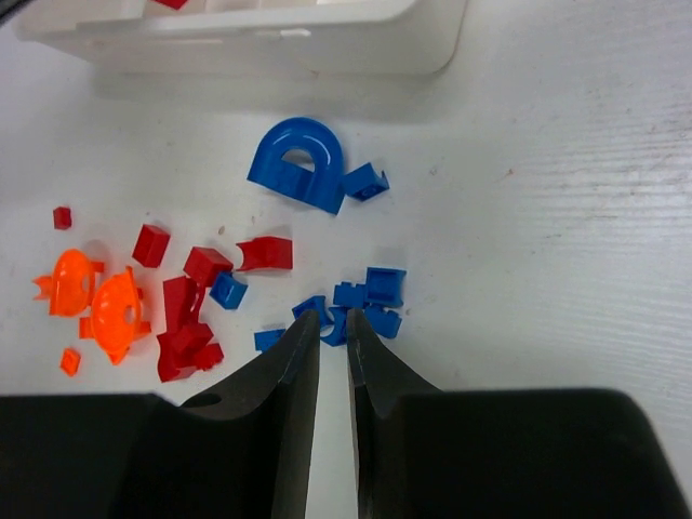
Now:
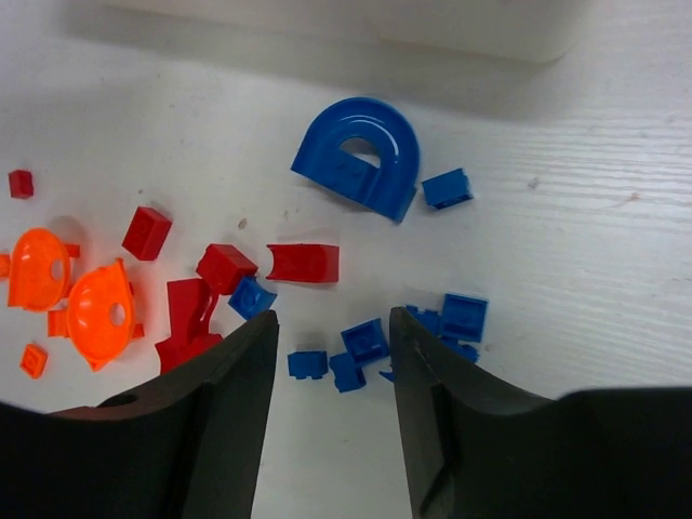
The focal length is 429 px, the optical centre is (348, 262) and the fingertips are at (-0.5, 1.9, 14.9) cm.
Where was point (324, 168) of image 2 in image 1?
[270, 175]
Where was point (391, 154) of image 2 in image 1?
[324, 159]
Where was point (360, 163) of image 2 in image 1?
[296, 168]
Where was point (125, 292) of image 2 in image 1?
[134, 295]
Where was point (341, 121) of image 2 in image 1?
[281, 138]
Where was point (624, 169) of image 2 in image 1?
[501, 150]
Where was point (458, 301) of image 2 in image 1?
[378, 272]
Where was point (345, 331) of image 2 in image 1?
[295, 307]
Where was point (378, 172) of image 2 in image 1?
[314, 175]
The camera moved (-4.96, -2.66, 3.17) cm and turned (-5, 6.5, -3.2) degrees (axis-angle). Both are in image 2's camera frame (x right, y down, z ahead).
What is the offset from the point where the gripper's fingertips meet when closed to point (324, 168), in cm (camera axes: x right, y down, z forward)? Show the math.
Match in image 1: (270, 175)
Lens distortion: small
With the camera's turn undone = (270, 175) rotated by (5, -6.5, 3.2) degrees = (222, 126)
Parallax in x = 222 − 324 = -102 px
Pixels from centre = 222 − 348 = -126 px
Depth = (focal length × move right − pixels from centre × move ahead) / parallax = (429 × (-4.96) − (-126) × 3.17) / (-102) = (-2127.84 − (-399.42)) / (-102) = -1728.42 / (-102) = 16.9 cm
Right of the camera = (x − centre x) × depth / focal length = (324 − 348) × 16.9 / 429 = -0.9 cm
Down from the camera = (y − centre y) × depth / focal length = (168 − 262) × 16.9 / 429 = -3.7 cm
From the fingertips = (right, down, depth) − fingertips = (-0.9, -3.7, 16.9) − (-0.5, 1.9, 14.9) = (-0.4, -5.6, 2.0) cm
Between the fingers? no
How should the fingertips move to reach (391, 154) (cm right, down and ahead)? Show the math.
Match in image 1: (324, 159)
Lens distortion: small
With the camera's turn undone = (324, 159) rotated by (5, -6.5, 3.2) degrees = (281, 114)
Parallax in x = 281 − 391 = -110 px
Pixels from centre = 281 − 348 = -67 px
Depth = (focal length × move right − pixels from centre × move ahead) / parallax = (429 × (-4.96) − (-67) × 3.17) / (-110) = (-2127.84 − (-212.39)) / (-110) = -1915.45 / (-110) = 17.4 cm
Right of the camera = (x − centre x) × depth / focal length = (391 − 348) × 17.4 / 429 = 1.7 cm
Down from the camera = (y − centre y) × depth / focal length = (154 − 262) × 17.4 / 429 = -4.4 cm
From the fingertips = (right, down, depth) − fingertips = (1.7, -4.4, 17.4) − (-0.5, 1.9, 14.9) = (2.2, -6.3, 2.5) cm
Between the fingers? no
